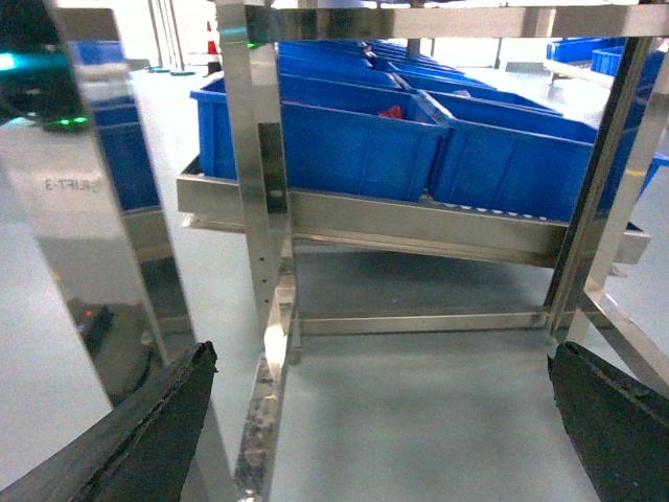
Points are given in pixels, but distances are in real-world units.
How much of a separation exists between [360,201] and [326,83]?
1.361 feet

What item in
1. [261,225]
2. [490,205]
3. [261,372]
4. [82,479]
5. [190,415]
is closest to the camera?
[82,479]

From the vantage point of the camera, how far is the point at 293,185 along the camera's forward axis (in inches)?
33.51

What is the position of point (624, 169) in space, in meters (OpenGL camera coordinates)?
(0.468, 0.151, -0.680)

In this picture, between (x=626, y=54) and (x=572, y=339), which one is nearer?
(x=626, y=54)

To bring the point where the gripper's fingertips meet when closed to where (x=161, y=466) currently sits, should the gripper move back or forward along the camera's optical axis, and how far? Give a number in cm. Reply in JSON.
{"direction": "back", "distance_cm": 2.3}

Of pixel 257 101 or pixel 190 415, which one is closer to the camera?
pixel 190 415

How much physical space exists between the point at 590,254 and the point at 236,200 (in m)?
0.671

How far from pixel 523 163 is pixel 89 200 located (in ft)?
2.800

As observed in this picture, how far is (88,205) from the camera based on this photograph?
159 millimetres

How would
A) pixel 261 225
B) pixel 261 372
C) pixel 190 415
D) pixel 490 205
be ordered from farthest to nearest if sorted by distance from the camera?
1. pixel 490 205
2. pixel 261 225
3. pixel 261 372
4. pixel 190 415

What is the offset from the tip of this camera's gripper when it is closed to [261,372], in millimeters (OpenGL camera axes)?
(-121, -137, -500)

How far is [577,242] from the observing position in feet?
2.638

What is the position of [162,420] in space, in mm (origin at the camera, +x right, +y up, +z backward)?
(-33, -30, -78)

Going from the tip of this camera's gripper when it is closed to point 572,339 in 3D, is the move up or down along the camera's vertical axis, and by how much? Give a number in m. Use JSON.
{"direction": "down", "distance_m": 0.138}

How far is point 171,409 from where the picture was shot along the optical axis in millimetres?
81

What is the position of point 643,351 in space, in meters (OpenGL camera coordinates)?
(0.480, -0.143, -0.656)

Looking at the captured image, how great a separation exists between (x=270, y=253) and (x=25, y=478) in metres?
0.731

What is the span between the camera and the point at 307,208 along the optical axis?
81.7 centimetres

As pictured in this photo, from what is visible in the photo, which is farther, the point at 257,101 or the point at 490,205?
the point at 490,205

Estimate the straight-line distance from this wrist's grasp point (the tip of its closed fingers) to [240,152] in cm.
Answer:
64.7

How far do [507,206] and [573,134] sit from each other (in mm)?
406

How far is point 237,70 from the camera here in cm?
62.9

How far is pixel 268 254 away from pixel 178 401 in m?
0.716

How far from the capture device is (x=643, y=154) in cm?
66.5

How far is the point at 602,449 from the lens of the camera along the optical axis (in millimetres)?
82

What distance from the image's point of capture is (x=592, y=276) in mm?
778
